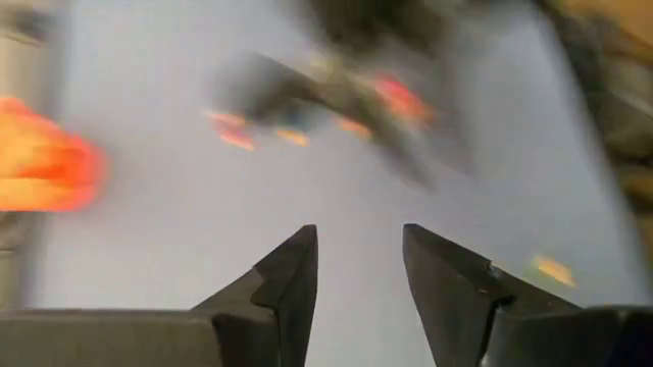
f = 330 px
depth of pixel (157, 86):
46.3 centimeters
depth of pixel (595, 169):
29.8 centimeters
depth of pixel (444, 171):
33.4 centimeters
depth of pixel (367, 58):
38.1 centimeters
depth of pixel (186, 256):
39.2 centimeters
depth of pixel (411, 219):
33.3 centimeters
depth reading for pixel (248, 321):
4.6 centimeters
